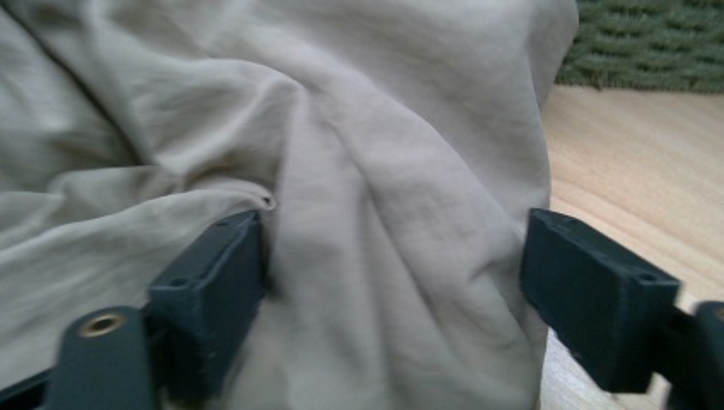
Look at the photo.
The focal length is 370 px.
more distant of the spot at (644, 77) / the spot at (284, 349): The spot at (644, 77).
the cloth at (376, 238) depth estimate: 96 millimetres.
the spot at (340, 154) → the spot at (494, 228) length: 44 millimetres.
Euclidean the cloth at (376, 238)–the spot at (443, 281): 20 millimetres.
